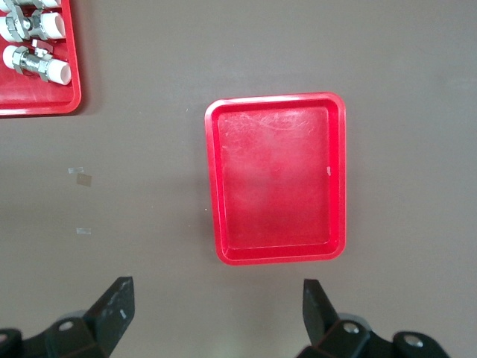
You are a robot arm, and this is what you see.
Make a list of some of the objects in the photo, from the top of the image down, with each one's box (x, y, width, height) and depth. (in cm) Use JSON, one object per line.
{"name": "red plastic tray", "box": [0, 0, 81, 116], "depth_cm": 55.9}
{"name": "metal pipe valve", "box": [0, 0, 66, 43], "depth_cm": 49.9}
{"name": "metal pipe valve", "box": [3, 40, 69, 45], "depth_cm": 50.9}
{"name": "red plastic tray", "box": [205, 92, 141, 173], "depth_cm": 58.3}

